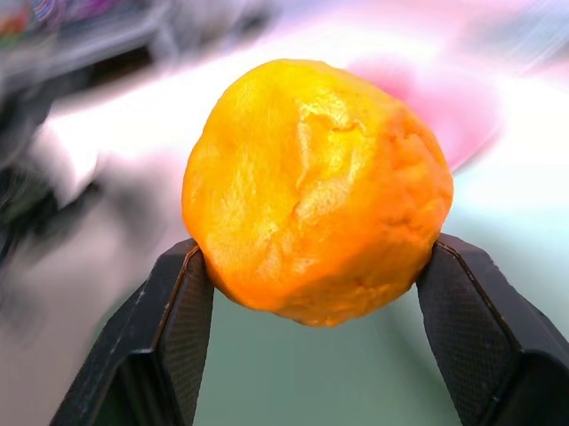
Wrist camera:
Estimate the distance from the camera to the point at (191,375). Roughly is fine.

It's about 7 centimeters away.

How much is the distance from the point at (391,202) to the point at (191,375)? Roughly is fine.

~5 centimeters

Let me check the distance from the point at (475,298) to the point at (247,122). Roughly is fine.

6 centimeters or so.

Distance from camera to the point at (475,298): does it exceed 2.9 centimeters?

Yes.

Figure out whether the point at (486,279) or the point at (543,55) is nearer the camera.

The point at (486,279) sits closer.

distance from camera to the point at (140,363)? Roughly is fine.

The camera is 6 centimeters from the point at (140,363).

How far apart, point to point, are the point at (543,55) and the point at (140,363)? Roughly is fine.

The distance is about 42 centimeters.

